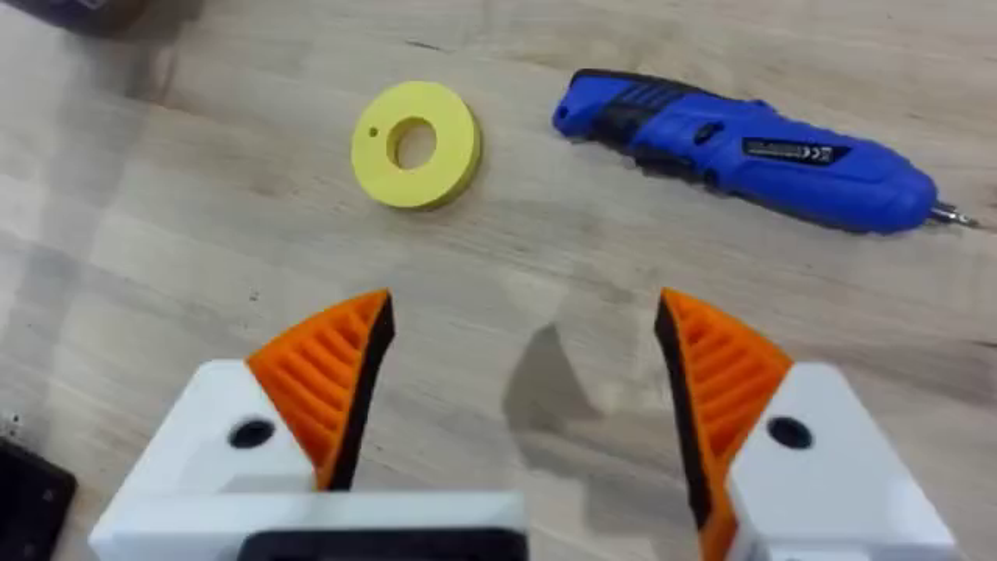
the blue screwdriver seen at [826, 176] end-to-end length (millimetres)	231
